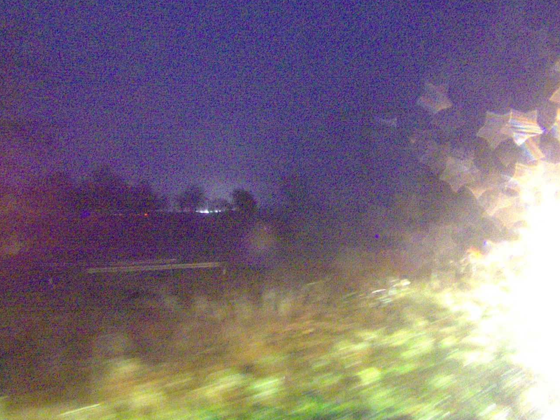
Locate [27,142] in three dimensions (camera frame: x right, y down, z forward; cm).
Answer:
(-1127, -290, 2003)

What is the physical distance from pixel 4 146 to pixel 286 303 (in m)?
14.8

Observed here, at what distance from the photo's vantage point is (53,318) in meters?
21.2

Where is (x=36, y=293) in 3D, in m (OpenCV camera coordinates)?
(-13.24, 4.42, 24.11)

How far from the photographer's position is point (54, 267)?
36591 mm

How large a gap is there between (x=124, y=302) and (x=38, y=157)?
11740mm

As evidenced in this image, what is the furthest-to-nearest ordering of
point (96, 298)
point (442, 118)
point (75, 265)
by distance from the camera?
point (75, 265) > point (96, 298) > point (442, 118)

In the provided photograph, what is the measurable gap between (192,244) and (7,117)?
46.7 meters

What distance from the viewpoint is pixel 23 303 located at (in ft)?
71.4

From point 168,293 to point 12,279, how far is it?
13.1 metres

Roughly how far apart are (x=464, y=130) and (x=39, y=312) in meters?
23.0

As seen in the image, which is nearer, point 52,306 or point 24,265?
point 52,306

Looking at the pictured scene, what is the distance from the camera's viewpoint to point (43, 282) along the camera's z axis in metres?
28.9

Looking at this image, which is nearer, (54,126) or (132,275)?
(54,126)

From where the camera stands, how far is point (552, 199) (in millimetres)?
30733

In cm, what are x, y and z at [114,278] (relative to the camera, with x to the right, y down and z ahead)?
(-1122, 450, 2991)

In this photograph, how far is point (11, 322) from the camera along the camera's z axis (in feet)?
63.6

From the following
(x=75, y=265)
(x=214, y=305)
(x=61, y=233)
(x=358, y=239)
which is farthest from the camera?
(x=61, y=233)

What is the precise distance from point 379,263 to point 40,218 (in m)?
76.5

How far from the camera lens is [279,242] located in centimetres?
6985

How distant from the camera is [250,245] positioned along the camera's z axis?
63.3m

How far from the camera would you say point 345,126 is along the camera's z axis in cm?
226
